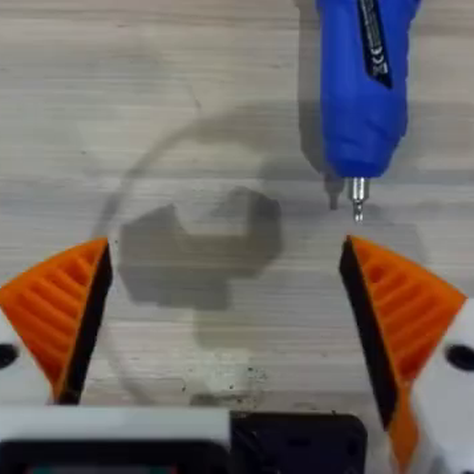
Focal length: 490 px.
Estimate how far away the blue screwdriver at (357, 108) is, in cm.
25.4
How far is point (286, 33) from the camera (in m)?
0.28
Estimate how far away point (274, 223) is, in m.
0.30
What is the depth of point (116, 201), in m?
0.30
